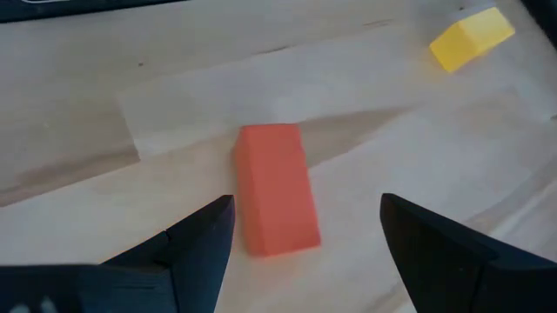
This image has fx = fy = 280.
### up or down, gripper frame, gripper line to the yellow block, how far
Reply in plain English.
Move 6.7 cm up.

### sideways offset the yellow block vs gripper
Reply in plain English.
My estimate is 13.8 cm right.

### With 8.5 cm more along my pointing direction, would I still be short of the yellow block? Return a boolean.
True

